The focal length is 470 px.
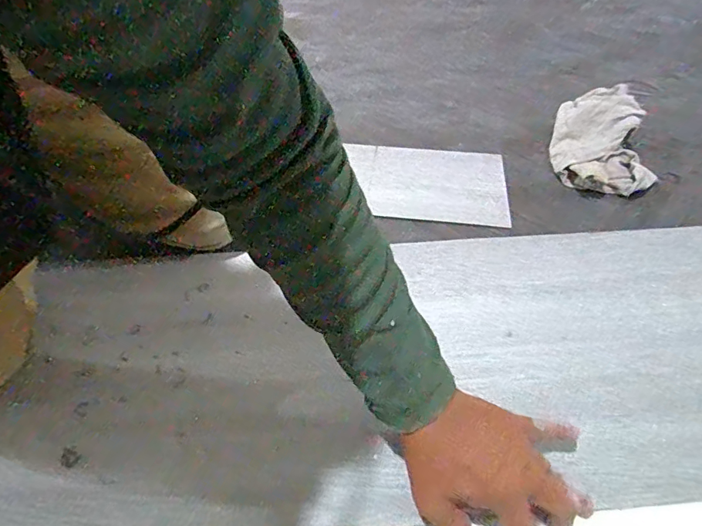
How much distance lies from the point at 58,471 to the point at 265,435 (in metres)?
0.17

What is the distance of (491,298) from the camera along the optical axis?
508mm

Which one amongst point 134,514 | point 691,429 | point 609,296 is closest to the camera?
point 134,514

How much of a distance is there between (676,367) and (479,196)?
0.29 m

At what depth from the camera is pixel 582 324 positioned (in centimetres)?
49.0

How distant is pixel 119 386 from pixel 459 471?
31.1cm

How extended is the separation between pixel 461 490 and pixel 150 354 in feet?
1.02

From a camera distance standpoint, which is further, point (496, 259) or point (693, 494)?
point (496, 259)

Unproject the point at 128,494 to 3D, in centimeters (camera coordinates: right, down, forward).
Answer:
(-17.9, 18.7, 37.8)

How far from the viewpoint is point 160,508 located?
37.0 centimetres

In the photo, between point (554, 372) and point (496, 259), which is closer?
point (554, 372)

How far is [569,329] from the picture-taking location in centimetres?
48.4

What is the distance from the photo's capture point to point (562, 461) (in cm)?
39.4

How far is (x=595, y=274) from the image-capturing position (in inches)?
20.84

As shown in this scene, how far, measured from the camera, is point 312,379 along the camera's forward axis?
1.481 feet

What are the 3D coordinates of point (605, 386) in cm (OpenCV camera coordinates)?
(24.1, 11.7, 44.4)

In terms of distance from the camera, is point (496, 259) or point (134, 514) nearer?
point (134, 514)

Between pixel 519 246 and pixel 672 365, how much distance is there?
193 millimetres

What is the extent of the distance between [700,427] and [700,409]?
1.9 cm

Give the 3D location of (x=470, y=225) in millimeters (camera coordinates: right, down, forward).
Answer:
(147, -46, 579)

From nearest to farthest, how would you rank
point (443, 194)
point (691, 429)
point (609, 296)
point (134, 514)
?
1. point (134, 514)
2. point (691, 429)
3. point (609, 296)
4. point (443, 194)

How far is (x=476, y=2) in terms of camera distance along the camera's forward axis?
1.03m

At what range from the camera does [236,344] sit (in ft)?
1.55
